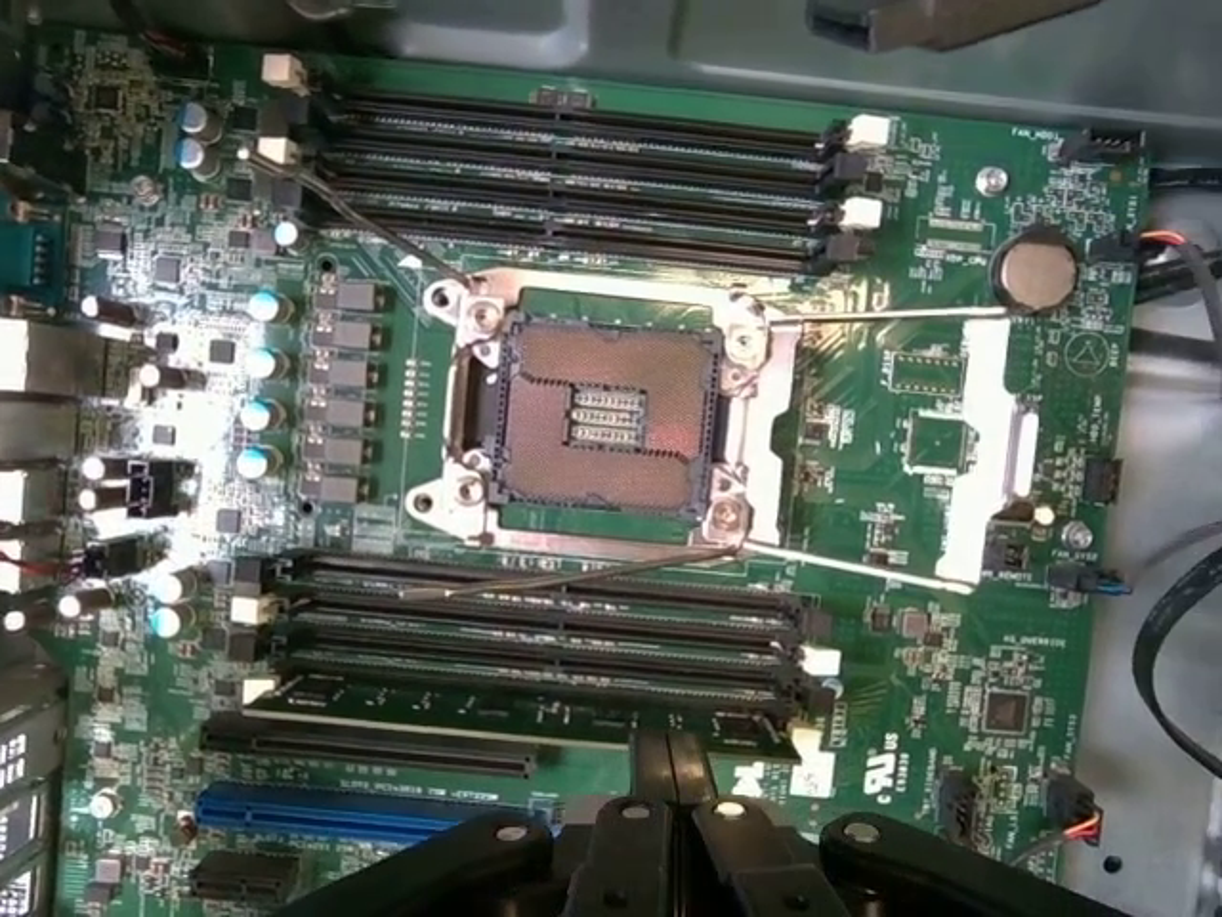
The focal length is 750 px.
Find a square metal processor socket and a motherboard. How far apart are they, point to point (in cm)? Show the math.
Square metal processor socket: at (608, 405), depth ≈ 20.7 cm
Motherboard: at (715, 438), depth ≈ 20.9 cm
Offset across the image ≈ 3.1 cm
Depth offset = 20.9 - 20.7 = 0.2 cm
Straight-line distance = √(offset across the image² + depth offset²) = √(3.1² + 0.2²) = 3.1 cm
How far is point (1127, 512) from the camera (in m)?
0.22
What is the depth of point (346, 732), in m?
0.21
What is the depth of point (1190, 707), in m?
0.23
